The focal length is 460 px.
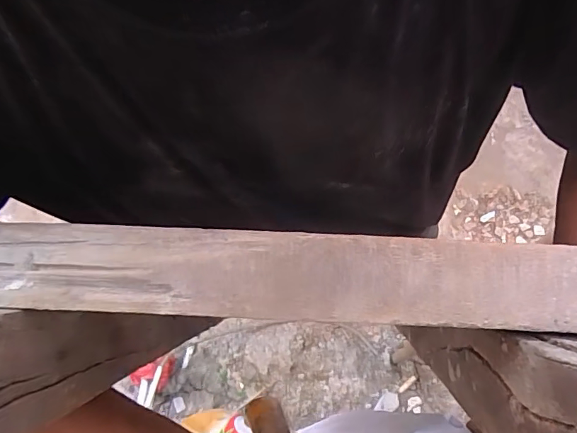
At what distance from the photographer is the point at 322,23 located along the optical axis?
7.52 inches

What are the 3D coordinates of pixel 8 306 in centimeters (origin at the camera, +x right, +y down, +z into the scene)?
(-11.9, 3.9, 21.3)

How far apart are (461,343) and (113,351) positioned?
22.9cm

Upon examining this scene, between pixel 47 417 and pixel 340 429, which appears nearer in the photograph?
pixel 47 417

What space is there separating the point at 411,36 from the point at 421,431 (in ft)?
1.295

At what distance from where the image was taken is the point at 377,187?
29.9cm

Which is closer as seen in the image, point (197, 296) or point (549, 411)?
point (549, 411)

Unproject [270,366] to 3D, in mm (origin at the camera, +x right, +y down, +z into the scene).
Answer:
(-72, 714, 2180)

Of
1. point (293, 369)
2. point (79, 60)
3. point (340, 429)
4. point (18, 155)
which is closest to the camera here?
point (79, 60)

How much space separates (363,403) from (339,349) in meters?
0.281

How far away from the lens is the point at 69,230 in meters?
0.229

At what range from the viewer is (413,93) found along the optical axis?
0.234 meters

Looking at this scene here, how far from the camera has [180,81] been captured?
200 mm

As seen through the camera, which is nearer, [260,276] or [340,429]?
[260,276]

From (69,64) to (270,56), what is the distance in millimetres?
78

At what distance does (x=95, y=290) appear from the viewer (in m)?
0.217

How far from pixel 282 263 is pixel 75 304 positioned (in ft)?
0.301

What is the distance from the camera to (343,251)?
0.672 ft

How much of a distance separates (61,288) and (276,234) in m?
0.098

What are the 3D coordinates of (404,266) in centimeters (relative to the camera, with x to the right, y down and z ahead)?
(5.3, 2.2, 20.1)

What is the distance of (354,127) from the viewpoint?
0.239 metres

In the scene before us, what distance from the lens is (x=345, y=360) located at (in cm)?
222.4

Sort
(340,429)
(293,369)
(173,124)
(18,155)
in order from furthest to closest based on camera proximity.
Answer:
(293,369), (340,429), (18,155), (173,124)
